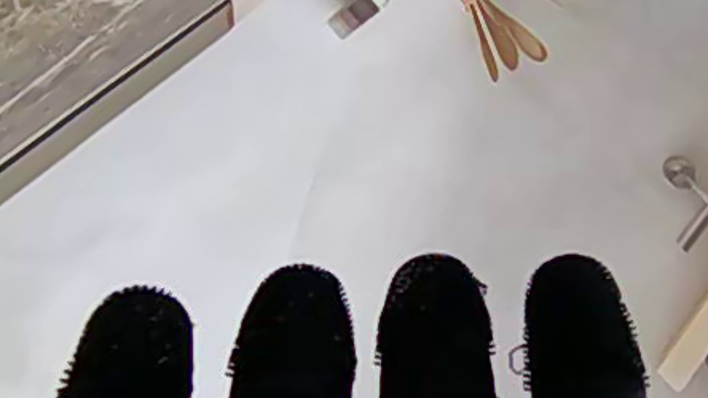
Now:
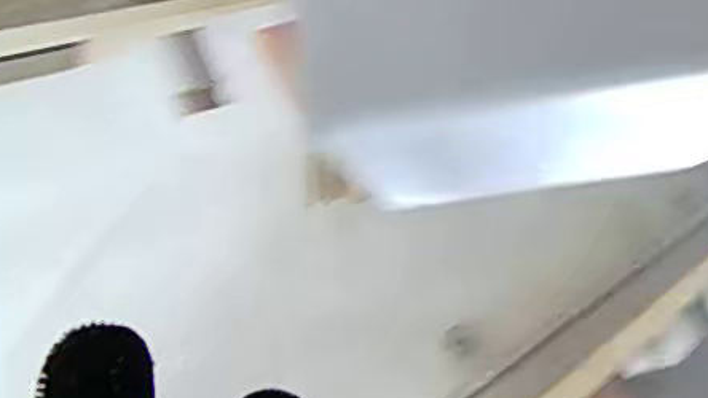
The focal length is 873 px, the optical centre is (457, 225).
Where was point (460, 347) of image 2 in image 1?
[681, 176]
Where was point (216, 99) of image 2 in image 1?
[373, 6]
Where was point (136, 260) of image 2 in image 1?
[353, 196]
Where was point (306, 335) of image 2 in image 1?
[528, 213]
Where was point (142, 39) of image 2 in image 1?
out of view
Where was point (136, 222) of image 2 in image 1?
[340, 160]
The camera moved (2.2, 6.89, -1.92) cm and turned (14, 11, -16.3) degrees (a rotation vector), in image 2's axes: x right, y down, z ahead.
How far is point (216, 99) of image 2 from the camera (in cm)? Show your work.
Same point in image 1: (373, 6)
Lens distortion: small
Corrected for the turn = (373, 6) rotated by (-14, -11, 16.3) degrees = (242, 180)
Shift in y = 180 - 99 = 81 px
Pixels from centre = 180 - 225 = -45 px
Depth = (focal length × move down - pixels from centre × move ahead) / shift = (873 × 6.89 - (-45) × (-1.92)) / 81 = (6014.97 - 86.4) / 81 = 5928.57 / 81 = 73.2 cm
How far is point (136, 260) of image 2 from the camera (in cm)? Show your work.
Same point in image 1: (353, 196)
Lens distortion: small
Corrected for the turn = (353, 196) rotated by (-14, -11, 16.3) degrees = (157, 358)
Shift in y = 358 - 260 = 98 px
Pixels from centre = 358 - 225 = 133 px
Depth = (focal length × move down - pixels from centre × move ahead) / shift = (873 × 6.89 - 133 × (-1.92)) / 98 = (6014.97 - (-255.36)) / 98 = 6270.33 / 98 = 64.0 cm
